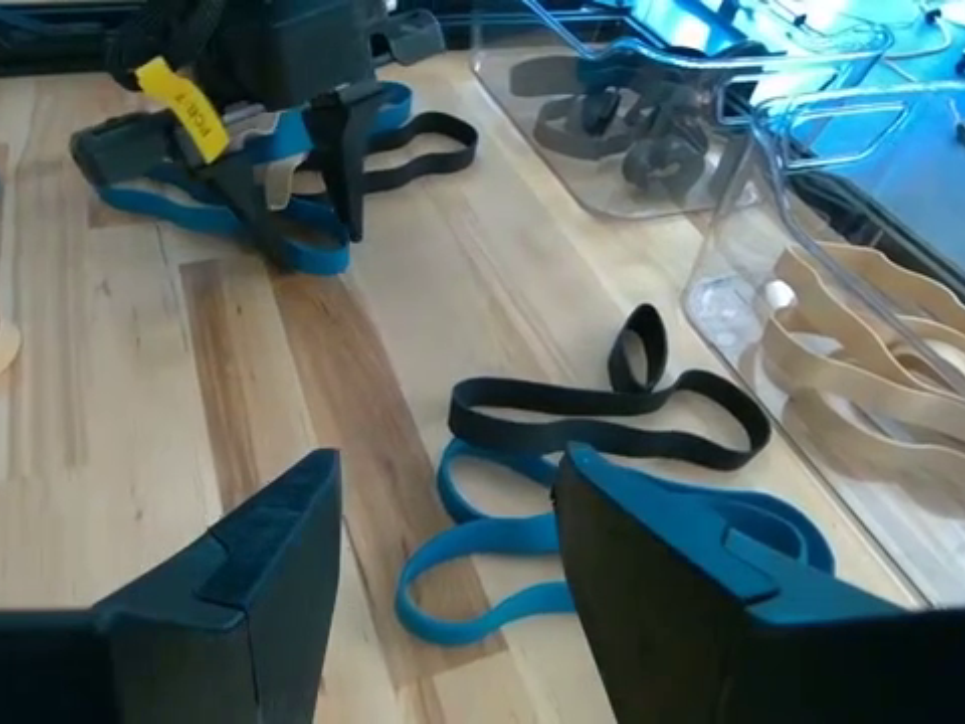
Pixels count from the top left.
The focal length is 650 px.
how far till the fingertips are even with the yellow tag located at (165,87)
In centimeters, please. 20.3 centimeters ahead.
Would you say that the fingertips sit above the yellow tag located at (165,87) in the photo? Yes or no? No.
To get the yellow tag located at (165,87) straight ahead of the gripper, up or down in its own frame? Move up.
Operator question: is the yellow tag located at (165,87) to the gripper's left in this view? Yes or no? Yes
